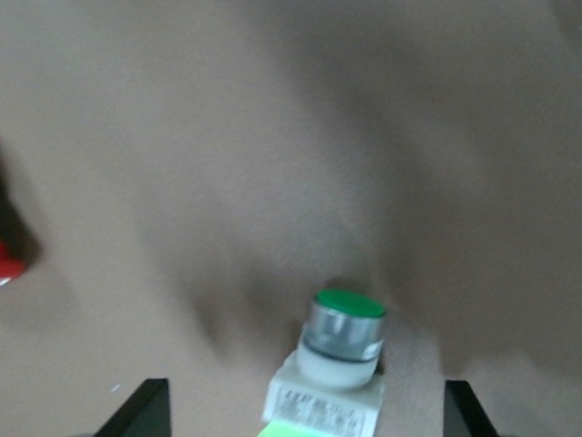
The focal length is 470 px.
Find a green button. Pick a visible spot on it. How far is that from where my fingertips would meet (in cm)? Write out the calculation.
Where the fingertips would meet: pixel (308, 392), depth ≈ 16.4 cm
Green button: pixel (349, 303), depth ≈ 16.1 cm
Ahead = object depth − fingertip depth = 16.1 − 16.4 = -0.3 cm
Right of the fingertips ≈ 1.4 cm
Down from the fingertips ≈ -3.2 cm
Total distance = √(ahead² + right² + down²) = √((-0.3)² + 1.4² + (-3.2)²) = 3.5 cm
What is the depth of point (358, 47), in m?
0.165
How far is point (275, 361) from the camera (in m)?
0.178
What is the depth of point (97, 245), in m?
0.188
